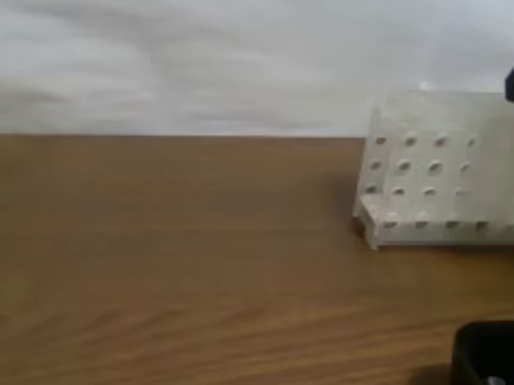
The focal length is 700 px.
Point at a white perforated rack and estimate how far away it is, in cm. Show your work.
Location: (484, 173)
Endpoints: (503, 100), (503, 244)
Size in pixels = 244 - 100 = 144 px
Real size: about 10.2 cm
Depth = focal length * real size / size in pixels = 700 * 10.2 / 144 = 49.6 cm
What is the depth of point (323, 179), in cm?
56.5
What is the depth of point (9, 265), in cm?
43.4
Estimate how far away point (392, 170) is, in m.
0.452
